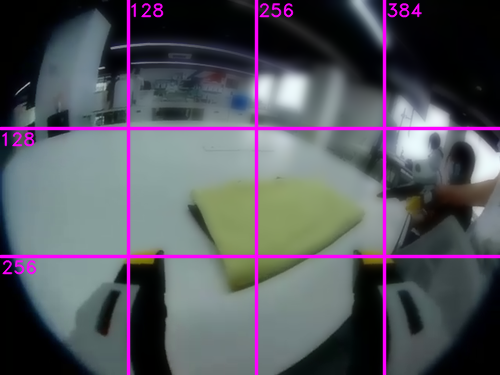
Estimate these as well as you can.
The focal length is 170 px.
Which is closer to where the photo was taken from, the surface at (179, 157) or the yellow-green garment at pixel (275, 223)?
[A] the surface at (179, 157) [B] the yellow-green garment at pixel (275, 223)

[B]

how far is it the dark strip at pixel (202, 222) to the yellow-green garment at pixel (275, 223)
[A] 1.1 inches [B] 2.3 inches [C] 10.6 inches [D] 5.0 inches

[D]

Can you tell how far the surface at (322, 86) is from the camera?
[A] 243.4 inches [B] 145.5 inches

[B]

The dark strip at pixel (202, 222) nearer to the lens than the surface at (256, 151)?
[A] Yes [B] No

[A]

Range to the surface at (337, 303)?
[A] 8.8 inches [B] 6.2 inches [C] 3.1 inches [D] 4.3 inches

[B]

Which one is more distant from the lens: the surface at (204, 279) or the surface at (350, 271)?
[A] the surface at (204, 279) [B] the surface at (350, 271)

[B]

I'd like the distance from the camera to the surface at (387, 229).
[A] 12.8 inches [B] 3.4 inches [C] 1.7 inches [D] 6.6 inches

[A]

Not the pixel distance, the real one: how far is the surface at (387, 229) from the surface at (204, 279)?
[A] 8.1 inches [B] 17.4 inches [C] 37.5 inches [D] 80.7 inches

[B]

